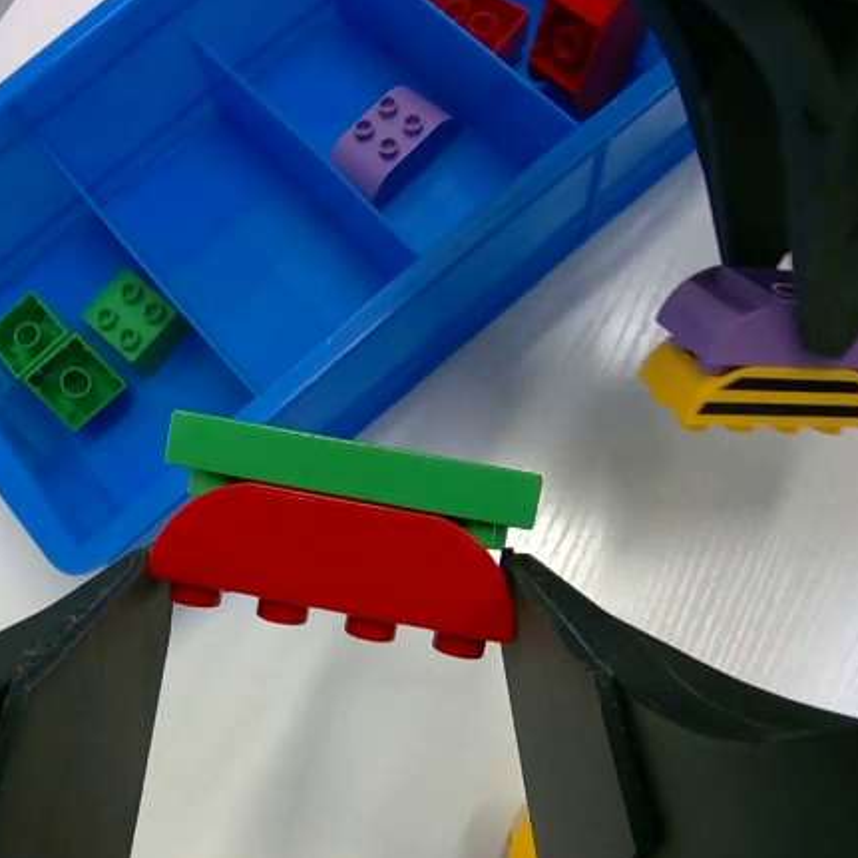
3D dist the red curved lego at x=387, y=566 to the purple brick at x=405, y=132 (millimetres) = 284
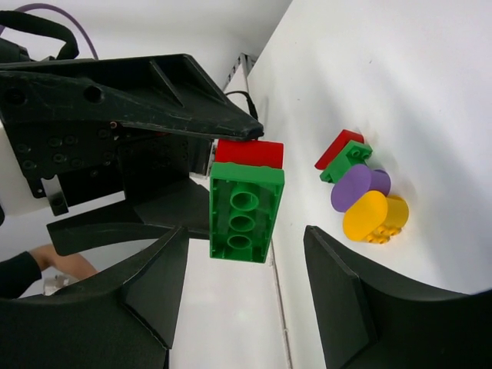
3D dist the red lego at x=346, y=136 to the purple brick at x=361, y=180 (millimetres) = 63
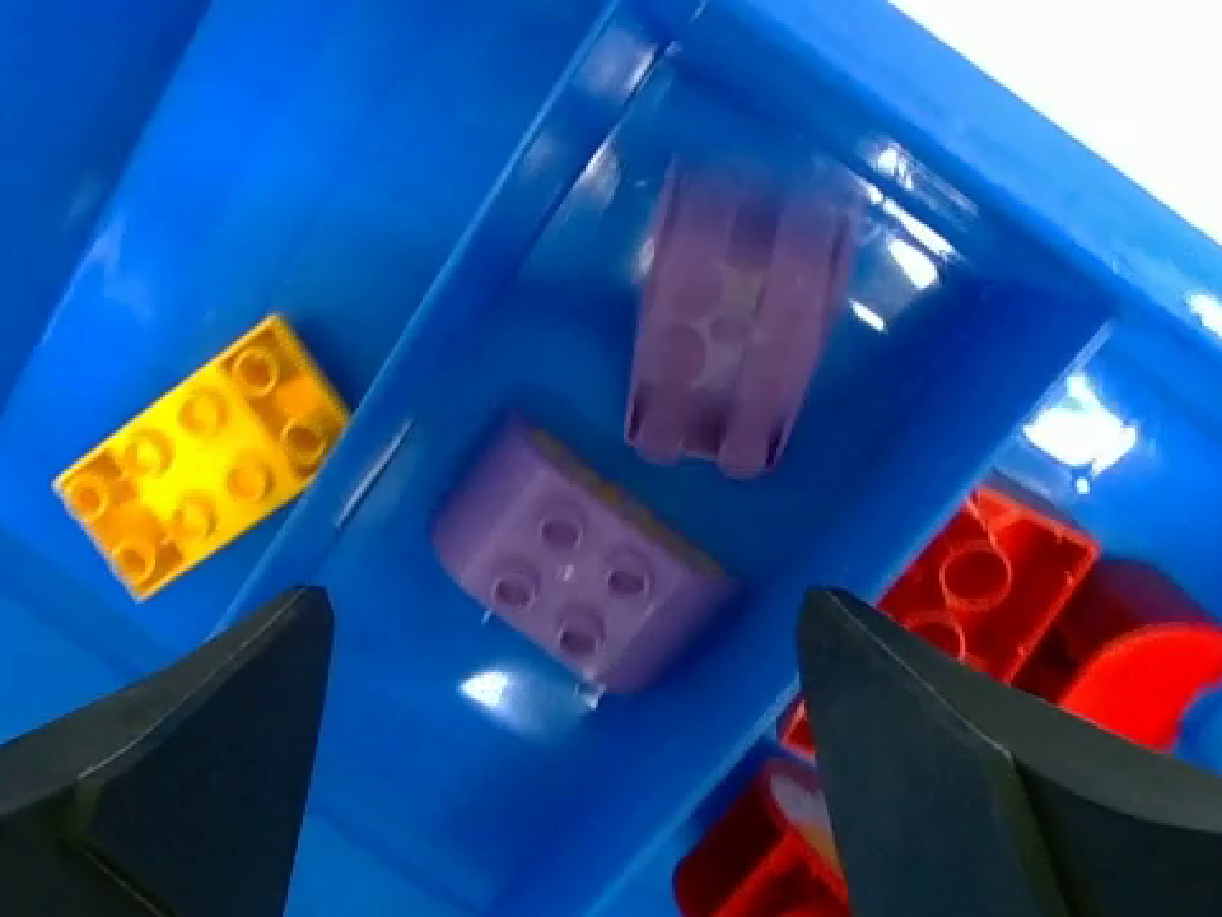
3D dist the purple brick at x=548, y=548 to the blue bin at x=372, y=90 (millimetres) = 100
